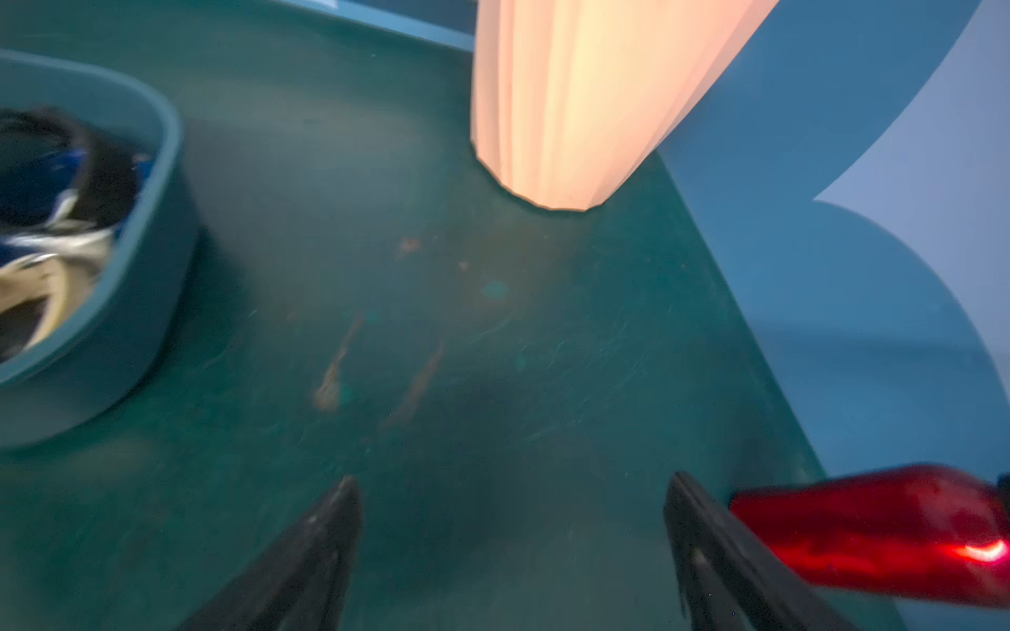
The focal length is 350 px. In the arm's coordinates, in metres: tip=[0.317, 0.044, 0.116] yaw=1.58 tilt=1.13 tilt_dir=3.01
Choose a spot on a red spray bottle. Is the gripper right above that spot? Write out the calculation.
Red spray bottle: pixel (875, 535)
Going straight down, the gripper lands at: (445, 544)
Offset right in the image ≈ 0.185 m
Offset up in the image ≈ 0.003 m
Image right, in the arm's axes = (cos(yaw), sin(yaw)) = (cos(1.58), sin(1.58)) = (-0.009, 1.000)
Image up, in the arm's axes = (-sin(yaw), cos(yaw)) = (-1.000, -0.009)
Move = offset right · image right + offset up · image up = 0.185 · (-0.009, 1.000) + 0.003 · (-1.000, -0.009) = (-0.005, 0.185) m
Target = tip + move = (0.317, 0.044) + (-0.005, 0.185) = (0.312, 0.229) m
Length of the move = √((-0.005)² + 0.185²) = 0.185 m
Lined up (within 0.02 m)? 0.185 ≥ 0.02, so no
